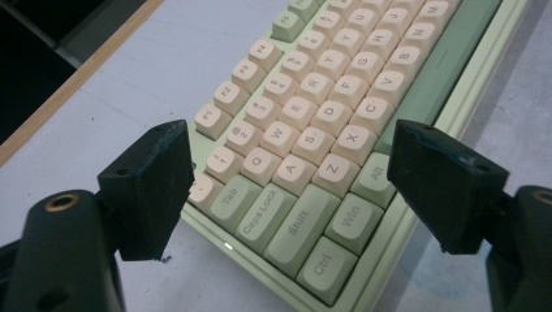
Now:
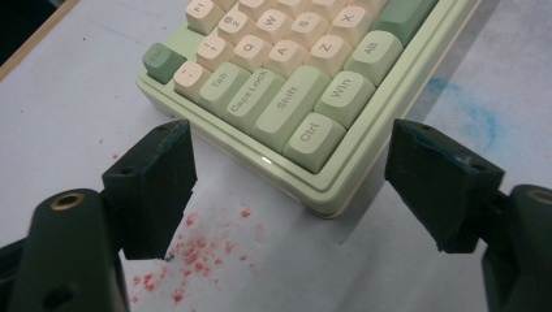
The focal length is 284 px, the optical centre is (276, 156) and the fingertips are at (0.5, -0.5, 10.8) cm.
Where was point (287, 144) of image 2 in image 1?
[300, 273]
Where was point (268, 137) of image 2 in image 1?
[281, 264]
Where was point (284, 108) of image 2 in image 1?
[296, 234]
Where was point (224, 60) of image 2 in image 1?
[234, 172]
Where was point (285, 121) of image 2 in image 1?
[298, 251]
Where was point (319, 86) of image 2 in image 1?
[329, 209]
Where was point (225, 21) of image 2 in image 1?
[233, 132]
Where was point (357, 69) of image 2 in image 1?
[365, 194]
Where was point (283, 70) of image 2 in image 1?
[293, 188]
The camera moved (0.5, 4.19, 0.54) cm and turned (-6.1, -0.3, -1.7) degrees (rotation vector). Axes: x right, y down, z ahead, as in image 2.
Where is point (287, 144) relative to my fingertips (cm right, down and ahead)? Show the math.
Match in image 1: (300, 273)
Lens distortion: small
Corrected for the turn = (300, 273) rotated by (6.1, 0.3, 1.7) degrees = (298, 240)
Parallax in y = 240 − 144 = 96 px
Pixels from centre = 240 − 156 = 84 px
Depth = (focal length × move down − pixels from centre × move ahead) ÷ parallax = (284 × 4.19 − 84 × 0.54) ÷ 96 = (1189.96 − 45.36) ÷ 96 = 1144.6 ÷ 96 = 11.9 cm
Right of the camera = (x − centre x) × depth ÷ focal length = (287 − 276) × 11.9 ÷ 284 = 0.5 cm
Down from the camera = (y − centre y) × depth ÷ focal length = (144 − 156) × 11.9 ÷ 284 = -0.5 cm
From the fingertips = (right, down, depth) − fingertips = (0.5, -0.5, 11.9) − (0.5, -0.5, 10.8) = (0.0, 0.0, 1.1) cm
Between the fingers? maybe
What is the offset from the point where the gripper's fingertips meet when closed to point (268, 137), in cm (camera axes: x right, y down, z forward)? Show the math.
Match in image 1: (281, 264)
Lens distortion: small
Corrected for the turn = (281, 264) rotated by (6.1, 0.3, 1.7) degrees = (280, 231)
Parallax in y = 231 − 137 = 94 px
Pixels from centre = 231 − 156 = 75 px
Depth = (focal length × move down − pixels from centre × move ahead) ÷ parallax = (284 × 4.19 − 75 × 0.54) ÷ 94 = (1189.96 − 40.5) ÷ 94 = 1149.46 ÷ 94 = 12.2 cm
Right of the camera = (x − centre x) × depth ÷ focal length = (268 − 276) × 12.2 ÷ 284 = -0.3 cm
Down from the camera = (y − centre y) × depth ÷ focal length = (137 − 156) × 12.2 ÷ 284 = -0.8 cm
From the fingertips = (right, down, depth) − fingertips = (-0.3, -0.8, 12.2) − (0.5, -0.5, 10.8) = (-0.8, -0.3, 1.4) cm
Between the fingers? maybe
